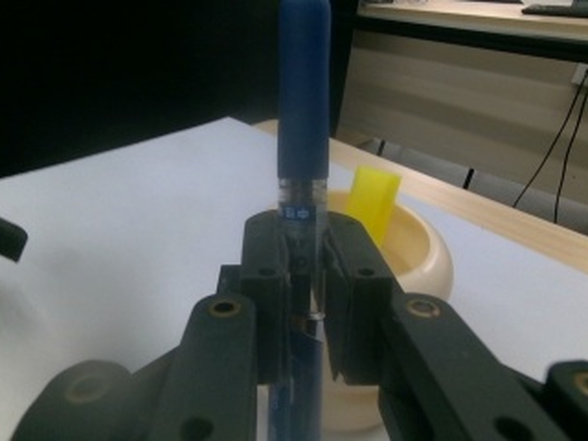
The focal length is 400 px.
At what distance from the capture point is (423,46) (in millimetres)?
1418

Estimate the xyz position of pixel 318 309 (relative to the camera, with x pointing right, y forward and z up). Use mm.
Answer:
(5, 91, -20)

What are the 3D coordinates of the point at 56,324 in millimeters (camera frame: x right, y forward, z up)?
(-161, 258, -70)

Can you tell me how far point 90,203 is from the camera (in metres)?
0.389

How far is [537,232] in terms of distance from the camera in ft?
1.374

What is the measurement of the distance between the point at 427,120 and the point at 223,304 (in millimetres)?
1574

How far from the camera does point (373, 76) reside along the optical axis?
1.581 meters

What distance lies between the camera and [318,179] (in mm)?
91

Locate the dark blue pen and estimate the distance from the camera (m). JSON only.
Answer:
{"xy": [304, 90], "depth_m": 0.086}

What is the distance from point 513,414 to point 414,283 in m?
0.122

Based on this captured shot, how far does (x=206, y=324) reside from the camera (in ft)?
0.214

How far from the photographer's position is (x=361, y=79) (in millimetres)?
1622

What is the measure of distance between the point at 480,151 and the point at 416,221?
1377mm

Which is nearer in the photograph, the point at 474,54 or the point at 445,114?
the point at 474,54

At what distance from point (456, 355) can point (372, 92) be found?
5.456 ft

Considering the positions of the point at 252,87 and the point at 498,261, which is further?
the point at 252,87

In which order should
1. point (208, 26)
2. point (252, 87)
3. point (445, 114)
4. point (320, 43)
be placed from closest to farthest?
1. point (320, 43)
2. point (208, 26)
3. point (252, 87)
4. point (445, 114)

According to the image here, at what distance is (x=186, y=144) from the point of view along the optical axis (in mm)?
522
